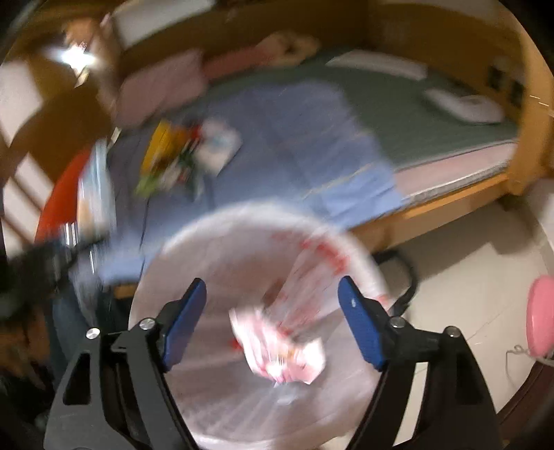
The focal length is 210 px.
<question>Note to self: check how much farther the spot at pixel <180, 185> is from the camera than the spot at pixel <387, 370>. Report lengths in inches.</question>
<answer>15.2</answer>
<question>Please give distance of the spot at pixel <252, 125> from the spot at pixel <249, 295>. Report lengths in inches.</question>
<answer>16.6</answer>
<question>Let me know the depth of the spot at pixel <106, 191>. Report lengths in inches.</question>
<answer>5.7</answer>
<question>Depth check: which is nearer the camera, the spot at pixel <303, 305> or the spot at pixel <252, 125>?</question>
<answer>spot at pixel <303, 305></answer>
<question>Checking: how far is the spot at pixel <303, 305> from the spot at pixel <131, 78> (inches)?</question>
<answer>53.9</answer>
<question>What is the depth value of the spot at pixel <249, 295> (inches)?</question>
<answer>14.9</answer>
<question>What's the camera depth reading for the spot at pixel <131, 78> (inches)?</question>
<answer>30.9</answer>
